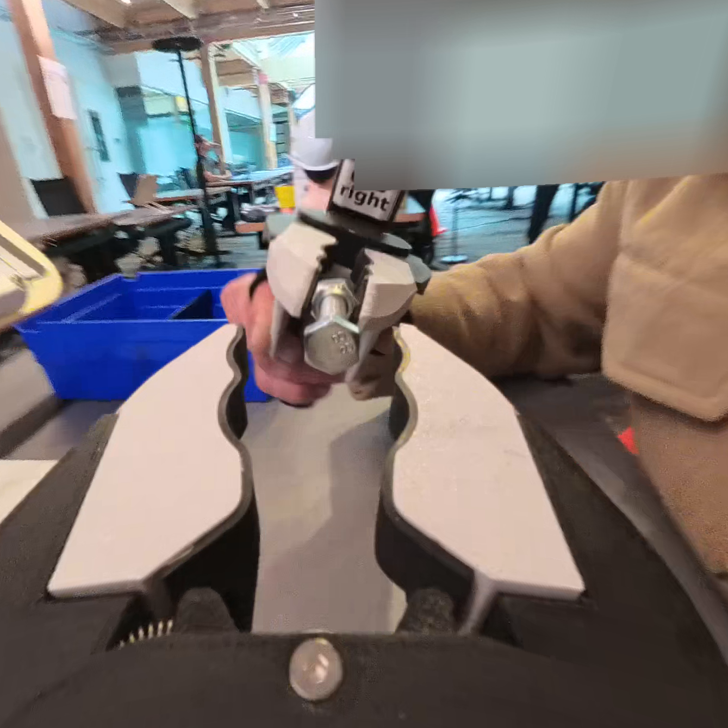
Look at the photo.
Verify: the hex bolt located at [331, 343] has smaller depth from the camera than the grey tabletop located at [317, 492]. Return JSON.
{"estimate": true}
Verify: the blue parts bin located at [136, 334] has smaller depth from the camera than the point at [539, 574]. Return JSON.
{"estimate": false}
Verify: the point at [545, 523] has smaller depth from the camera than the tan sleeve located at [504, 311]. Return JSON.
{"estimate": true}
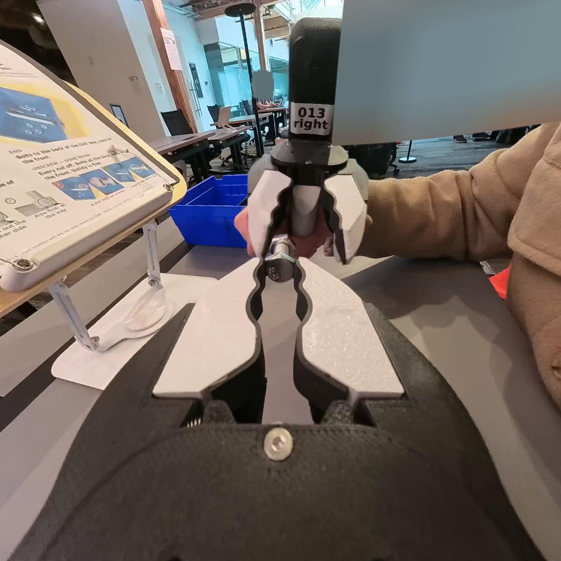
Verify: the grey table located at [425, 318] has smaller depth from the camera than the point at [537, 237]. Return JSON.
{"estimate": false}
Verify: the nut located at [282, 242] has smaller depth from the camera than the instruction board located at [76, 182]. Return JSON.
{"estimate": true}
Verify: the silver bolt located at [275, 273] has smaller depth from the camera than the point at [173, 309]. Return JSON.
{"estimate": true}
